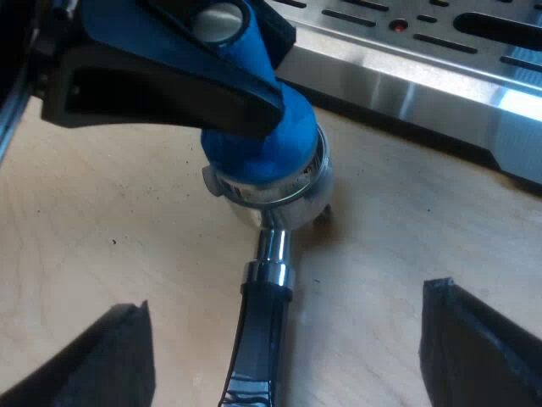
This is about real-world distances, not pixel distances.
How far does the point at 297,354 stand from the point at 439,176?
0.133m

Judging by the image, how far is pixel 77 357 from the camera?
8.3cm

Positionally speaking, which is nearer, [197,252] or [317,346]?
[317,346]

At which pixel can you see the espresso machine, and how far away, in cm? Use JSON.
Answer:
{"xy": [423, 76], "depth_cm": 27.9}

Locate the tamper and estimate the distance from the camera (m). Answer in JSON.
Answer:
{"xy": [262, 144], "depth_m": 0.207}

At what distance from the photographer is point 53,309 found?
302 mm

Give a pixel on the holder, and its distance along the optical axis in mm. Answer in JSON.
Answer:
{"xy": [284, 197], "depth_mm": 233}

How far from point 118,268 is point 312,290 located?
4.64 inches

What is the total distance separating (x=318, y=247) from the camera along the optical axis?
29.3 cm

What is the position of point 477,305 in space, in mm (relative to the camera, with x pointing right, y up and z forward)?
(36, -17, 94)

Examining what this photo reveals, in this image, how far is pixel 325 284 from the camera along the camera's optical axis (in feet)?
0.917

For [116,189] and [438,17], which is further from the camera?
[116,189]

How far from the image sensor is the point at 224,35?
0.565ft

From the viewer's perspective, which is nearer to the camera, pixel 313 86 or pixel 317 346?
pixel 317 346

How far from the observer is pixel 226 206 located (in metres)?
0.321

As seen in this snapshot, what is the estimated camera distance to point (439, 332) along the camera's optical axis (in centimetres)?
10.2

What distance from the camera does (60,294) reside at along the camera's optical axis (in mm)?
306

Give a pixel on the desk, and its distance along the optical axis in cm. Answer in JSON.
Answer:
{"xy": [102, 246], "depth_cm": 32.1}

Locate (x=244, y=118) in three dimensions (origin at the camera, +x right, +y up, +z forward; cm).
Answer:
(-1.2, 3.3, 18.3)

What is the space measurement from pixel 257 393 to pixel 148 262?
0.383ft

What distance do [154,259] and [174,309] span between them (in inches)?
1.46
